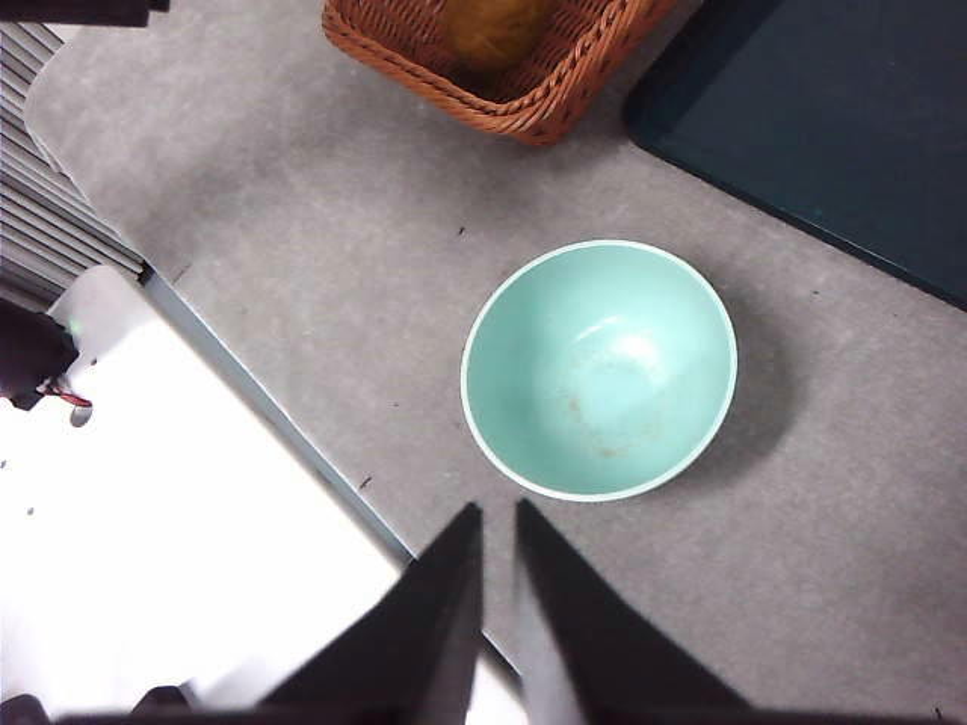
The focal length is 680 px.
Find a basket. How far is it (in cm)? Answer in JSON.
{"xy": [532, 104], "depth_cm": 34.7}
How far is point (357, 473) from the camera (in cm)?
37.6
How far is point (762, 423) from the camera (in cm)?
31.5
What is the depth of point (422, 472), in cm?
36.4
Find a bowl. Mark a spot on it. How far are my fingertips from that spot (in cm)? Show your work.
Where the fingertips would meet: pixel (500, 523), depth ≈ 12.3 cm
Bowl: pixel (599, 369), depth ≈ 34.8 cm
Forward = object depth - fingertip depth = 34.8 - 12.3 = 22.5 cm
Right of the fingertips ≈ 5.2 cm
Down from the fingertips ≈ -2.5 cm
Distance = sqrt(forward^2 + right^2 + down^2) = sqrt(22.5^2 + 5.2^2 + (-2.5)^2) = 23.2 cm
